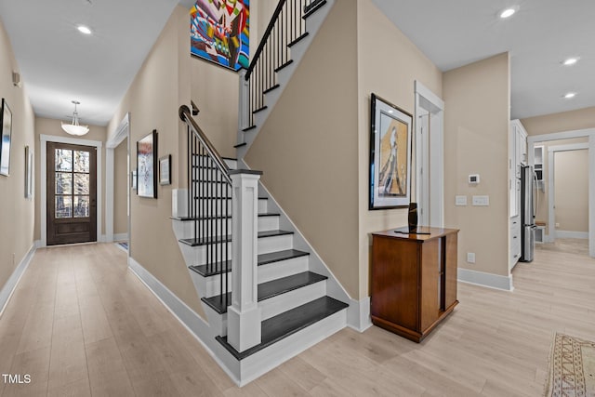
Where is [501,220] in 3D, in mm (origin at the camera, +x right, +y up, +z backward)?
(2438, -267, -3264)

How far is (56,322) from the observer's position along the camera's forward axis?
2.41 meters

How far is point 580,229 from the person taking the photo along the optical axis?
23.5 feet

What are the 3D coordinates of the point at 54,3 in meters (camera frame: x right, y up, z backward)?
(-2.27, 1.82, -2.55)

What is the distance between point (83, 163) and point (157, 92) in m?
4.80

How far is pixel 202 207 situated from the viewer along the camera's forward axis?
8.07 ft

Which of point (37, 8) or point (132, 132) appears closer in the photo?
point (37, 8)

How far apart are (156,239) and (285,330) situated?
2.00 m

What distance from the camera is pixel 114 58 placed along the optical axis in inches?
139

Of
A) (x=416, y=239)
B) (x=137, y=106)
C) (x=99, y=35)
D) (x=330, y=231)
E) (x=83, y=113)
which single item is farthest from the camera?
(x=83, y=113)

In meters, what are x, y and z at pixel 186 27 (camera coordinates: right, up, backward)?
(-1.10, 1.69, -2.70)

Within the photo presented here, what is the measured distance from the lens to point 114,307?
2.73 m

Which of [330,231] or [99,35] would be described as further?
[99,35]

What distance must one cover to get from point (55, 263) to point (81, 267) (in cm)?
67

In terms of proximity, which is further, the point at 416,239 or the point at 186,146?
the point at 186,146

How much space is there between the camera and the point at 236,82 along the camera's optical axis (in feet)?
14.6

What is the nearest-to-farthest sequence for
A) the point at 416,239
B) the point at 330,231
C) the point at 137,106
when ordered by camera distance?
the point at 416,239 < the point at 330,231 < the point at 137,106

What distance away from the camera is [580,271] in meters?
4.11

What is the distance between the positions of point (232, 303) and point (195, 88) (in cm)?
336

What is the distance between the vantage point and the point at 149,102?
11.2 ft

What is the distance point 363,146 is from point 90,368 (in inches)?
99.0

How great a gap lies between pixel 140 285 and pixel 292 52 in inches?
129

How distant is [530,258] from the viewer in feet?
15.3
